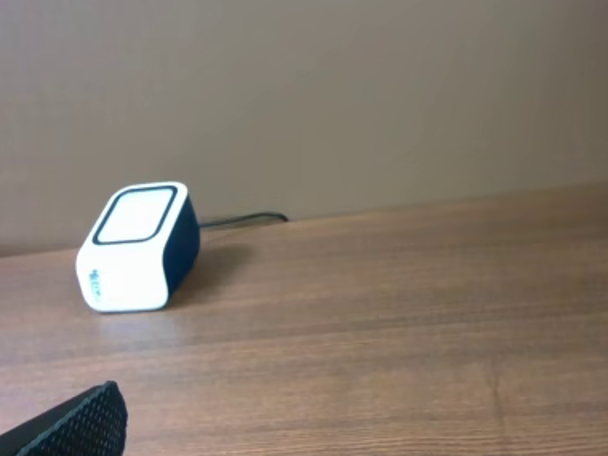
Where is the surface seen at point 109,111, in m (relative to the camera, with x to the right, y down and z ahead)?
(-0.220, -0.134, 0.628)

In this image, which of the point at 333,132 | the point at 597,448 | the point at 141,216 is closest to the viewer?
the point at 597,448

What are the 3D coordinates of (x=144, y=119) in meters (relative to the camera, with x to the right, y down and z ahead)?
(-0.180, -0.126, 0.626)

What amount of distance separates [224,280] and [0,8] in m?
0.38

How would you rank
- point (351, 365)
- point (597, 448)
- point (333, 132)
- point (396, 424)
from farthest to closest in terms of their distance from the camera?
1. point (333, 132)
2. point (351, 365)
3. point (396, 424)
4. point (597, 448)

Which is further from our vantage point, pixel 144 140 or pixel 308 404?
pixel 144 140

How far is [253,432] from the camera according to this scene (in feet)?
1.14

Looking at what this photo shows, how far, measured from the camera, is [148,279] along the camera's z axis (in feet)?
1.66

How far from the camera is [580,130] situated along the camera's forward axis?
0.56 meters

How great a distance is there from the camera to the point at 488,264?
1.544ft

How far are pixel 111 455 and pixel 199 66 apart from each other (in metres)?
0.54

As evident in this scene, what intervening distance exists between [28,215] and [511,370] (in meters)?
0.62

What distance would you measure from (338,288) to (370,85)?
0.769 feet

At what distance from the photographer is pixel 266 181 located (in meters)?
0.64

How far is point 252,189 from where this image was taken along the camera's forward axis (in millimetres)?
648

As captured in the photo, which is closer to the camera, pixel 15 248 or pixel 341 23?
pixel 341 23

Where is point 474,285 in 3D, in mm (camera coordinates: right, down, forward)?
(151, 51, 445)

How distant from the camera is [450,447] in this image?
11.83 inches

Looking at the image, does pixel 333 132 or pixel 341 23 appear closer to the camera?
pixel 341 23

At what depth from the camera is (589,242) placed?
470 millimetres

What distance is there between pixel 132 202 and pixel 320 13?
279 mm

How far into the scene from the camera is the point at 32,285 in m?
0.62

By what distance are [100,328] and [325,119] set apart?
0.32 m
